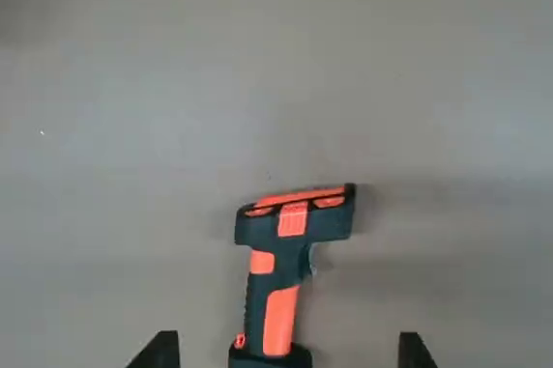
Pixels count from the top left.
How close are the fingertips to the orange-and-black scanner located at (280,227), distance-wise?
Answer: 14.9 centimeters.
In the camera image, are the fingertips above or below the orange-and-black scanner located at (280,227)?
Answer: Below.
